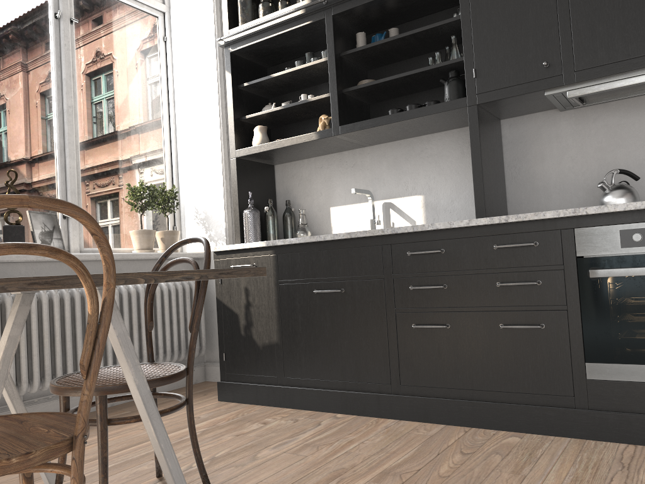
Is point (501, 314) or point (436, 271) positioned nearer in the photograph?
point (501, 314)

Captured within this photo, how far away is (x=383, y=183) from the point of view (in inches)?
138

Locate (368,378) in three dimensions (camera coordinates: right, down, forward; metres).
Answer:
(0.24, 0.67, 2.87)

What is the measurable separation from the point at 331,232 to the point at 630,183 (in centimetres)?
177

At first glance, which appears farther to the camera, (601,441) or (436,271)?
(436,271)

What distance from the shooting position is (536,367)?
241 cm

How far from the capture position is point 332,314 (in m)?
2.99

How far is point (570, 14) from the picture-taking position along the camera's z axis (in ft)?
8.27

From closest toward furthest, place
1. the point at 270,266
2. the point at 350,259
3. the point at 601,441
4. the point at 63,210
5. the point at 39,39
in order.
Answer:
the point at 63,210, the point at 601,441, the point at 350,259, the point at 270,266, the point at 39,39

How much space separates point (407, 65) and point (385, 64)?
147mm

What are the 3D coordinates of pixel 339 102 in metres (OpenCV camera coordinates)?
(0.10, -0.83, 3.23)

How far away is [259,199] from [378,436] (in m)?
1.88

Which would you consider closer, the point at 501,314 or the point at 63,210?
the point at 63,210

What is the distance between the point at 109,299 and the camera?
45.6 inches

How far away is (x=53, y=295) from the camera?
305 cm

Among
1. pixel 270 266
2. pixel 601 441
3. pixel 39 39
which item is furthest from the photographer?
pixel 39 39

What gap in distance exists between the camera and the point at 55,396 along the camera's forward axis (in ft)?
10.5

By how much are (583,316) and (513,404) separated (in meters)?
0.50

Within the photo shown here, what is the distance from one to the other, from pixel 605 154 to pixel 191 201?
2821 mm

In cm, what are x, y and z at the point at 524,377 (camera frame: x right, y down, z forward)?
(88, 57, 244)

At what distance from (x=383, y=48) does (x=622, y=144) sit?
1361mm

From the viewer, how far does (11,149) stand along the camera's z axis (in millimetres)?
3324

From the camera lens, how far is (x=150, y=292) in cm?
217
